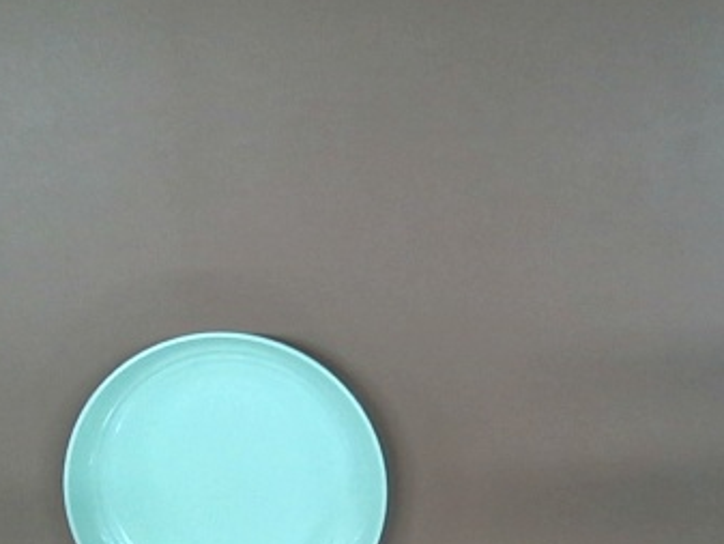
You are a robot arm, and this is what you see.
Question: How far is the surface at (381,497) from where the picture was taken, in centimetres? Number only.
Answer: 49.8

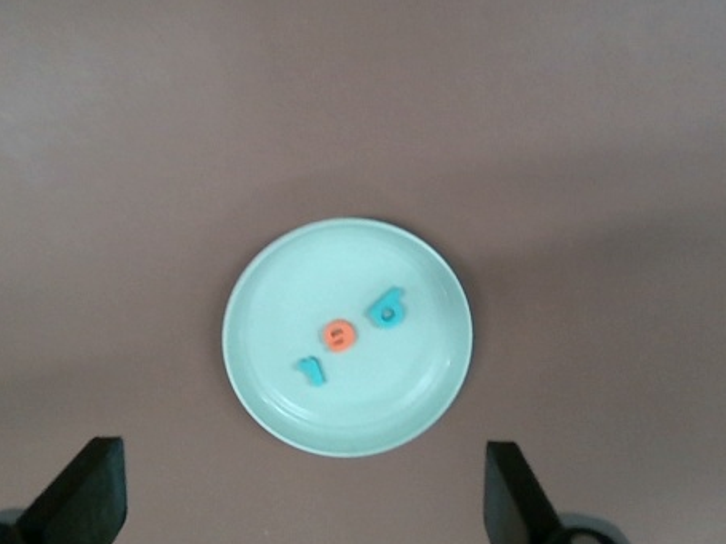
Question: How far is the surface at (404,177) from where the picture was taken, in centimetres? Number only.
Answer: 49.0

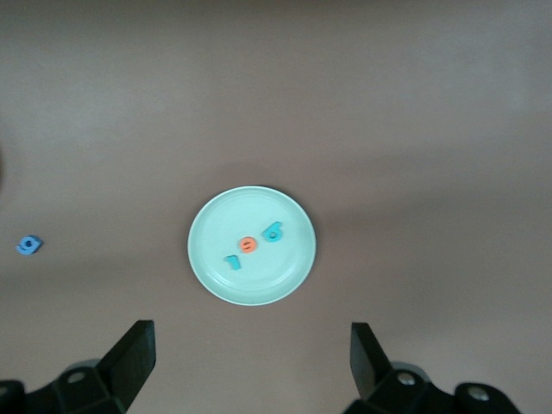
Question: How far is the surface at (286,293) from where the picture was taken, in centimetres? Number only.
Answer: 54.7

